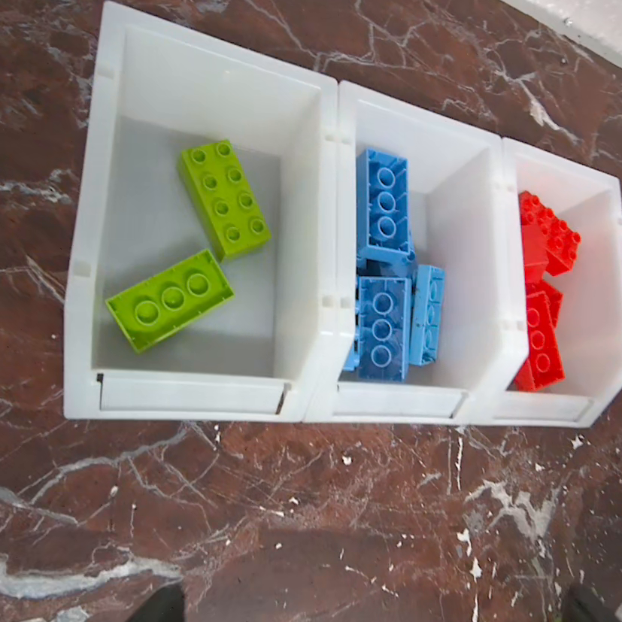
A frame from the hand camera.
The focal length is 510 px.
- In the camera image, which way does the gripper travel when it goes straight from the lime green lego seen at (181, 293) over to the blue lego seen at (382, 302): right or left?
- Right.
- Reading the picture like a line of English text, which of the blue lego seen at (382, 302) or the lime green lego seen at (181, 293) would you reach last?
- The blue lego.
